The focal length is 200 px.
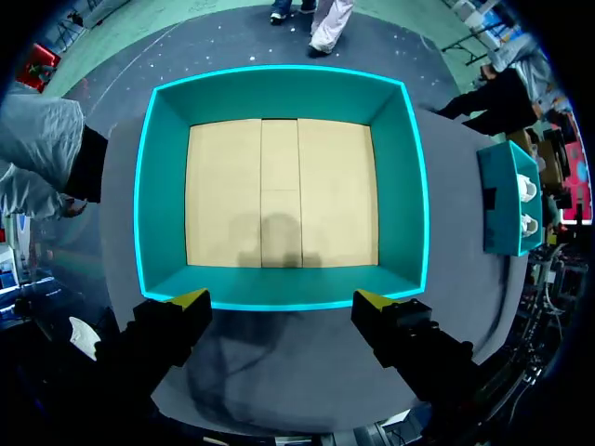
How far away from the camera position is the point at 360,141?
1.097 feet

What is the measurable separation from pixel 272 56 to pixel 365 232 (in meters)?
0.435

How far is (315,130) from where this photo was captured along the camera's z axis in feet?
1.084

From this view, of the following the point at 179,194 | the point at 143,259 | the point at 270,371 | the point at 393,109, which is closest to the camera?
the point at 143,259

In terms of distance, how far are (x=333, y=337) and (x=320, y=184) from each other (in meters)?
0.301

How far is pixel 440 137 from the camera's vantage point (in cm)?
34.6

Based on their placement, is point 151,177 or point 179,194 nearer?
point 151,177

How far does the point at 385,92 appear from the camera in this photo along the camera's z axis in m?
0.227

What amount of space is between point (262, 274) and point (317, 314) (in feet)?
0.461

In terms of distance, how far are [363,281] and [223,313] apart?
0.261 metres

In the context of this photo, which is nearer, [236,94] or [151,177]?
[151,177]

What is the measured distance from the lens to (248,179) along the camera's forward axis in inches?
12.92

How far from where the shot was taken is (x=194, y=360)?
0.334 m

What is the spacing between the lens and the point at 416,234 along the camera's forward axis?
225 millimetres

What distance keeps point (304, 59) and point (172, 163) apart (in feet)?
1.169

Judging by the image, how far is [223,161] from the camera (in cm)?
32.6

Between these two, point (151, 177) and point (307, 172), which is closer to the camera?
point (151, 177)

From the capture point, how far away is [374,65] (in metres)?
0.338

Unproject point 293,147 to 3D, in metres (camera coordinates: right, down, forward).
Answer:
(0.005, -0.132, 0.330)

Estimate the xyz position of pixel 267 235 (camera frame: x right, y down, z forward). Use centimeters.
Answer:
(-3.9, 2.2, 33.0)

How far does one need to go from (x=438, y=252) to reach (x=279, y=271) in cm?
35.5

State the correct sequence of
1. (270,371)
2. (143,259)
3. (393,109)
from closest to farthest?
(143,259) < (393,109) < (270,371)

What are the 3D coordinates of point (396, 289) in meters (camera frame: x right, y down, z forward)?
(0.135, 0.085, 0.215)
